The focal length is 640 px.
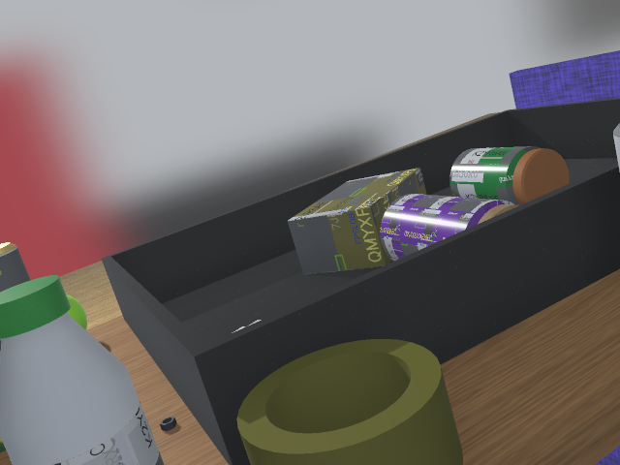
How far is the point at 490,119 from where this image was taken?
90.2cm

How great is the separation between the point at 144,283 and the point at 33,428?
0.49 meters

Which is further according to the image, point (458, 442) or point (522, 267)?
point (522, 267)

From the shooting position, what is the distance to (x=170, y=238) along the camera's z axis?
72.5 centimetres

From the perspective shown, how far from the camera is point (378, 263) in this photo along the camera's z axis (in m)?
0.63

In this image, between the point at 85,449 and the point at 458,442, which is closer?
the point at 85,449

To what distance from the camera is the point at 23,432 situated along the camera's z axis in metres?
0.23

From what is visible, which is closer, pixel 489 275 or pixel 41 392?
pixel 41 392

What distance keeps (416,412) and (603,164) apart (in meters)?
0.60

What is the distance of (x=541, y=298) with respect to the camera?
0.45 meters

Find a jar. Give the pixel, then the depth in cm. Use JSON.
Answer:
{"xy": [508, 173], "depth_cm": 62.4}

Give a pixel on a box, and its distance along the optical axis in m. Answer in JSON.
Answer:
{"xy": [350, 223], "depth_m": 0.631}

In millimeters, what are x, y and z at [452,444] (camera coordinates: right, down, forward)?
(68, 101, 303)

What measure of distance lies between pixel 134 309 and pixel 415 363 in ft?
1.04

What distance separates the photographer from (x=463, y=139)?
0.89 m

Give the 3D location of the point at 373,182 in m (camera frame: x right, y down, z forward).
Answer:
(0.073, -0.057, 0.732)

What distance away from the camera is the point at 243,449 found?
1.186 feet

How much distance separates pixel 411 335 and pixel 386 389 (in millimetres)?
57

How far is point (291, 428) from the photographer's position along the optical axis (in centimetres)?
34.8
